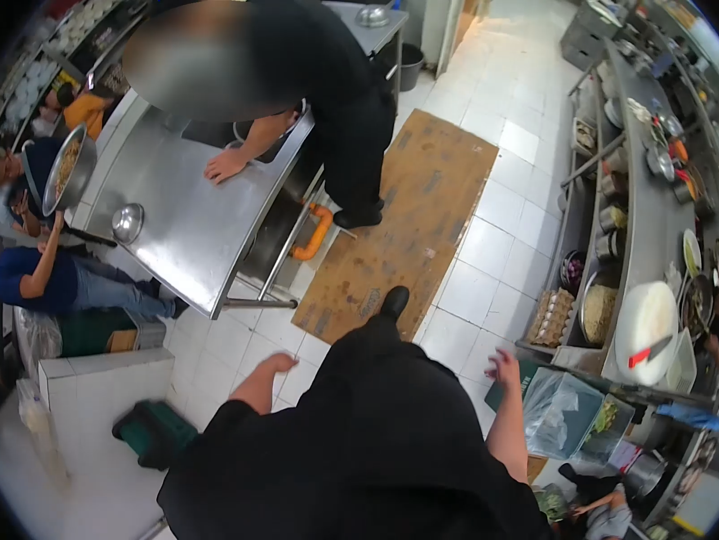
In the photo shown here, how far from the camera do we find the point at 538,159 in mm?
1502

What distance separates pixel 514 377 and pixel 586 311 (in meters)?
0.531

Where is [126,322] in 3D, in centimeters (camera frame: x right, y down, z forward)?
(-125.8, 27.2, 108.2)

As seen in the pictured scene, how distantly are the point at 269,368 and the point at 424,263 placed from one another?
41.94 inches

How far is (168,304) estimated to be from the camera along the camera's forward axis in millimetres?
1302

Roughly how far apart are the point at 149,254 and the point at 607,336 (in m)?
1.596

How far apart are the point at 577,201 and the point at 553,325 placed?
846 mm

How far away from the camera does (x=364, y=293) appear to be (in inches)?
58.38

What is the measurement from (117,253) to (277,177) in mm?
1534

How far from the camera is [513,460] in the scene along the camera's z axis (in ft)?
1.209

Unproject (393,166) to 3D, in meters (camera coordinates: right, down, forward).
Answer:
(0.197, -0.612, 1.559)

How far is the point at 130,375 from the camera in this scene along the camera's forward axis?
1029mm

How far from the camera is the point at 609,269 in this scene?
0.821 m

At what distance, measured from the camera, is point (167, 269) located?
749 mm

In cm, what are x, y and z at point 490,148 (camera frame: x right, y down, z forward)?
(83.8, -78.7, 152.3)

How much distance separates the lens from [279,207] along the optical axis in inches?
44.18

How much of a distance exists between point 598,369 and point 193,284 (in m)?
1.396

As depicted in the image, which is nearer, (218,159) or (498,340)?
(218,159)

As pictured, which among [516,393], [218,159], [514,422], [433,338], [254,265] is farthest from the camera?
[433,338]

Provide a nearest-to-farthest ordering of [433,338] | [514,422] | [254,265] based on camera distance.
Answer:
[514,422]
[254,265]
[433,338]

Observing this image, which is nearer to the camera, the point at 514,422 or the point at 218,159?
the point at 514,422

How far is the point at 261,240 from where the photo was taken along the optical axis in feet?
3.898
